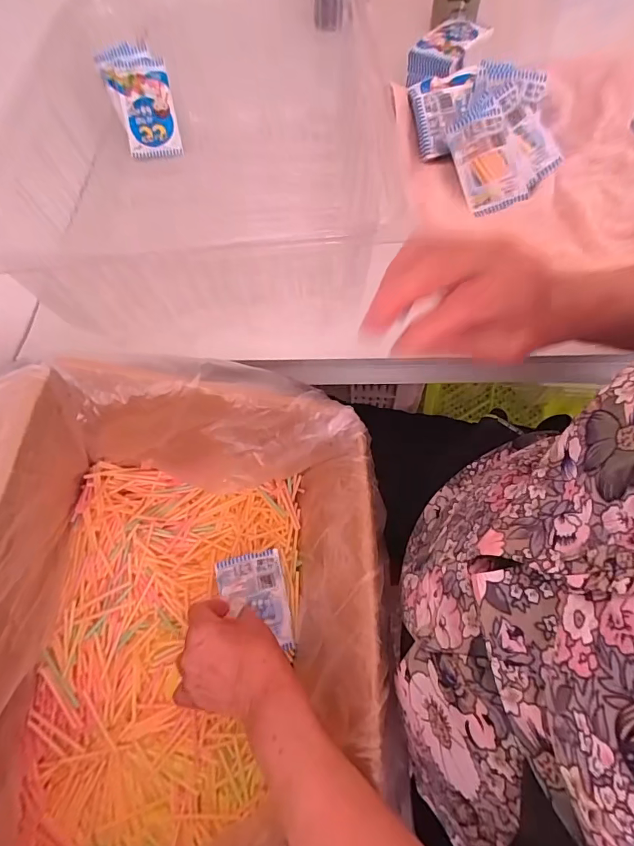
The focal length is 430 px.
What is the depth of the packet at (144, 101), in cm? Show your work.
Edge pixels: (121, 43), (166, 157)
True span: about 15.6 cm
Span in the image = sqrt((166 - 121)^2 + (157 - 43)^2) = 123 px
Depth = focal length * true span / span in the image = 430 * 15.6 / 123 = 54.5 cm
